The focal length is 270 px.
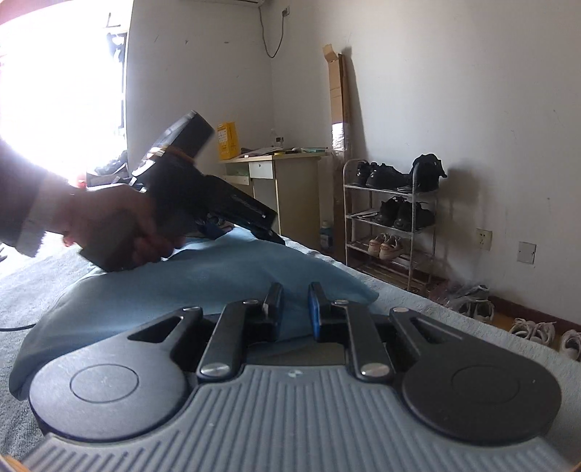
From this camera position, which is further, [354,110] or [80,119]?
[80,119]

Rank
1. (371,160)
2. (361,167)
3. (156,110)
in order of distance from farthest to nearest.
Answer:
(156,110) > (371,160) > (361,167)

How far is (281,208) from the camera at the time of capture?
1533 millimetres

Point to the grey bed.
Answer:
(475, 332)

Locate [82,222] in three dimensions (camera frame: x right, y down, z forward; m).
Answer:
(-0.207, -0.005, 0.206)

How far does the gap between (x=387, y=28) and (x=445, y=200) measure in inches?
38.72

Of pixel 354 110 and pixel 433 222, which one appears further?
pixel 354 110

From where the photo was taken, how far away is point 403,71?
3.770 feet

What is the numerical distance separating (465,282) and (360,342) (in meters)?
1.350

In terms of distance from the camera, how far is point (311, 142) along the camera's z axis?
1868 mm

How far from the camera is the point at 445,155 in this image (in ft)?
3.597

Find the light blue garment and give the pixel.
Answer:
[203, 276]

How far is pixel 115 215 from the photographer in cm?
22.4

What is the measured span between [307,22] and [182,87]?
1078mm

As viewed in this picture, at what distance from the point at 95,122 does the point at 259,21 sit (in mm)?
1886

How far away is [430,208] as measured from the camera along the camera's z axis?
1.179 meters

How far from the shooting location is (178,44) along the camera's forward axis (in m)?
1.679

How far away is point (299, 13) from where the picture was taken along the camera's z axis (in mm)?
1623

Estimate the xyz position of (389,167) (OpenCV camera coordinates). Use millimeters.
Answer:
(449, -286, 1219)
